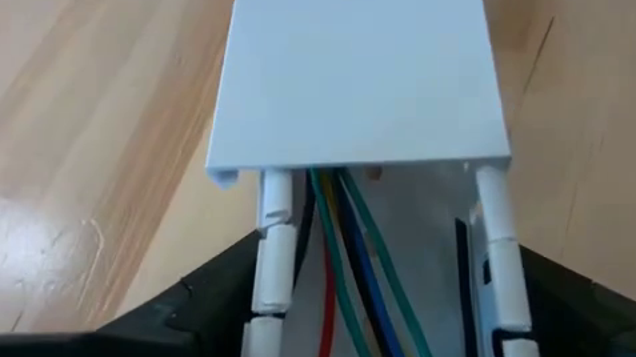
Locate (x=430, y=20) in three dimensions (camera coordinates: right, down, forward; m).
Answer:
(0.024, -0.034, 0.092)

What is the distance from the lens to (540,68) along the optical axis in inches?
5.44

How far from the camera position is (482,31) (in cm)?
8.8

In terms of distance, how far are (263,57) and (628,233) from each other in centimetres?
10.5

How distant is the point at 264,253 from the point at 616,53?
132mm

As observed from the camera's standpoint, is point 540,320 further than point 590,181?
No

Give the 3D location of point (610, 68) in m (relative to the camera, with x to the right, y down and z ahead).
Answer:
(0.093, -0.035, 0.133)

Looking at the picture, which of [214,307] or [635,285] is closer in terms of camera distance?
[214,307]

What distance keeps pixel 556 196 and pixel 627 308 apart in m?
0.06

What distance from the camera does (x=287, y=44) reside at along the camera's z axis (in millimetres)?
92

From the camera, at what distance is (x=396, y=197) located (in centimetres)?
12.9

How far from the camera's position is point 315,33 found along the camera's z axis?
93 mm

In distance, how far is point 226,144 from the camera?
81 millimetres

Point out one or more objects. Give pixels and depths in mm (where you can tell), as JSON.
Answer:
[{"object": "flat white lid", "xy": [358, 48], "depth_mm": 90}, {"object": "cables", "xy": [370, 305]}]

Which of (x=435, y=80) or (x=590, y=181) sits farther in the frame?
(x=590, y=181)

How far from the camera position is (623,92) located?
0.13m

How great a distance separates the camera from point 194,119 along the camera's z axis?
158mm
